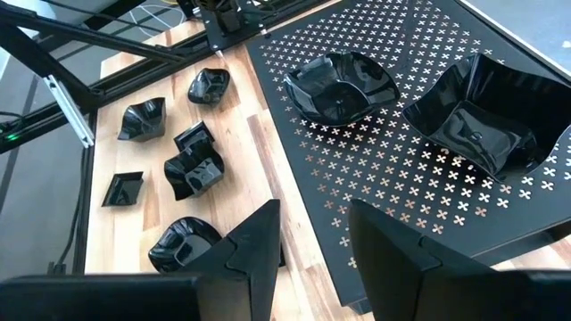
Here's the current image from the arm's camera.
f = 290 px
Q: distance between point column 112, row 255 and point column 332, row 97 in metres? roughly 0.415 m
Tell me the distance from the viewpoint to point column 112, row 255. Give it in metres. I'd say 0.440 m.
Tell me which of point column 478, row 186 and point column 332, row 97 is more distant from the lens. Point column 332, row 97 is more distant.
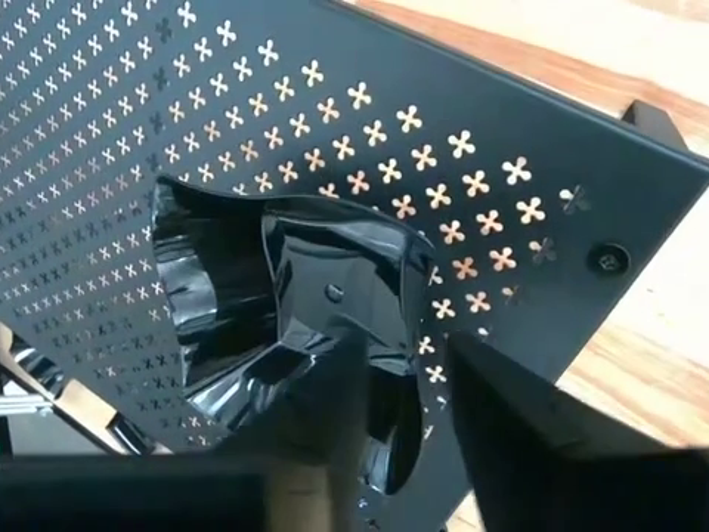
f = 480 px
Q: distance between point column 504, row 330 and point column 209, row 67 in metres? roughly 0.122 m
Tell me the distance from the viewpoint to point column 209, row 67. Give it in metres. I'd say 0.151 m.
Tell me which of point column 659, row 210 and point column 14, row 74 is more distant from the lens. Point column 14, row 74 is more distant.
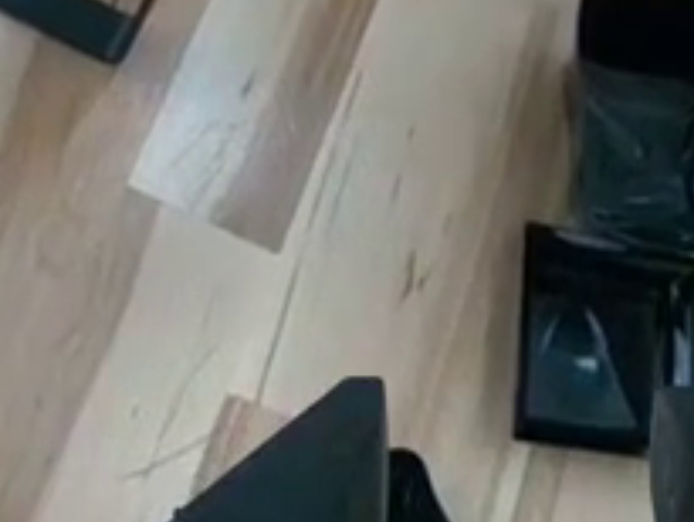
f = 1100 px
Q: distance between point column 590, row 486 and point column 42, row 476 in metres? roughly 0.151 m
Tell me the distance from the viewpoint to point column 28, row 259. Give it in metres. I'd say 0.276 m.
Tell me which of point column 617, row 72 and point column 42, row 476 is more distant from the lens. Point column 617, row 72 is more distant.
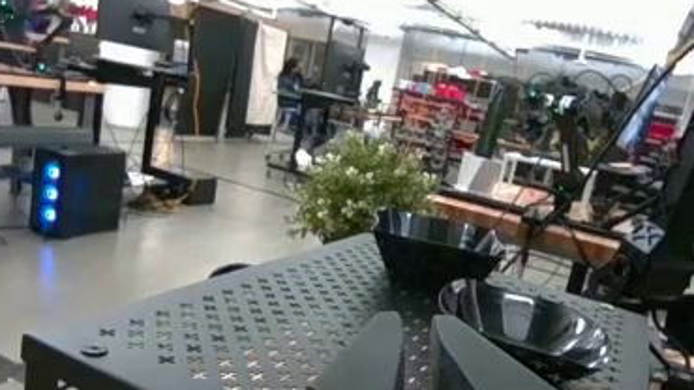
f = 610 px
Q: distance between point column 196, row 300 and point column 186, row 167 in metres? roughly 5.053 m
Tell me the distance from the viewpoint to point column 36, row 79. Give it in metres. I'd say 3.381 m.
Tell me which of point column 385, row 259 and point column 284, row 98 is more distant from the lens. Point column 284, row 98 is more distant.
